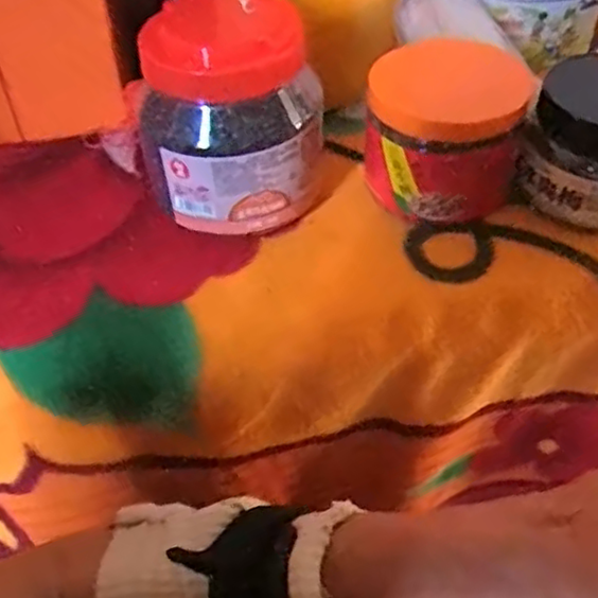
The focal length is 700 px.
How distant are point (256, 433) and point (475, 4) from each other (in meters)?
0.369

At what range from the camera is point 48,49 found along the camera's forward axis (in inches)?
24.00

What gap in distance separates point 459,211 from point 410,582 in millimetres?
270

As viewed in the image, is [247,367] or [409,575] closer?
[409,575]

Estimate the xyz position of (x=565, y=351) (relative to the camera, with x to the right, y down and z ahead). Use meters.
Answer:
(0.165, 0.032, 0.442)

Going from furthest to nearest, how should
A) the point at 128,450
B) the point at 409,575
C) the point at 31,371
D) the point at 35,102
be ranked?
the point at 35,102
the point at 128,450
the point at 31,371
the point at 409,575

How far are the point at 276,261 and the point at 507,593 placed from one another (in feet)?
0.859

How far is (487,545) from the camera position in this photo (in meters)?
0.217

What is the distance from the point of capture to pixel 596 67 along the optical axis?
438mm

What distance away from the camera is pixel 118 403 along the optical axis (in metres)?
0.428

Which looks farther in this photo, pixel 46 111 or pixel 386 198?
pixel 46 111

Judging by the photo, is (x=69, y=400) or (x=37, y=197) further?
(x=37, y=197)

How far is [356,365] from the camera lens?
1.419 feet

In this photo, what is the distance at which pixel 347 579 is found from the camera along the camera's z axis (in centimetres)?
24.2

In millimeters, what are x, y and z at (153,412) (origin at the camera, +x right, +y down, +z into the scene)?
(-90, 70, 435)

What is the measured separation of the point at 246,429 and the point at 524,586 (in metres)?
0.260

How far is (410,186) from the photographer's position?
1.462 feet

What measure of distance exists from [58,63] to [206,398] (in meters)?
0.380

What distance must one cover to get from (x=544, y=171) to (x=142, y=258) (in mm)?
266

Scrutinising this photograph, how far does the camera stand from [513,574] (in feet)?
0.701

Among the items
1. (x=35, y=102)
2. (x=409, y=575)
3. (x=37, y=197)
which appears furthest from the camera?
(x=35, y=102)

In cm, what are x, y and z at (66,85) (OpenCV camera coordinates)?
(-22.7, -20.8, 67.2)

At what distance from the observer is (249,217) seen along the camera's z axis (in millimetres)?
436
